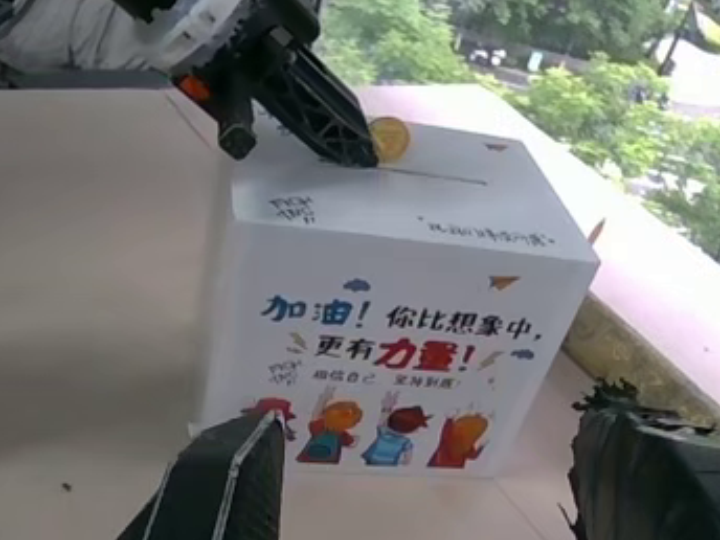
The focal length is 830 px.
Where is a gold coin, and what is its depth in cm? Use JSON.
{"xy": [390, 135], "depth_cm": 40.8}
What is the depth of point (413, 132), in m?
0.43
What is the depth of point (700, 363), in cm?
57.0
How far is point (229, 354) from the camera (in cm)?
38.8
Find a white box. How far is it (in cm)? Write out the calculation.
Pixel: (390, 304)
Edge pixels: (209, 286), (577, 311)
Size in pixels = sqrt((577 - 209)^2 + (311 - 286)^2) = 369 px
True size ≈ 17.5 cm
Depth = focal length * true size / size in pixels = 830 * 17.5 / 369 = 39.4 cm
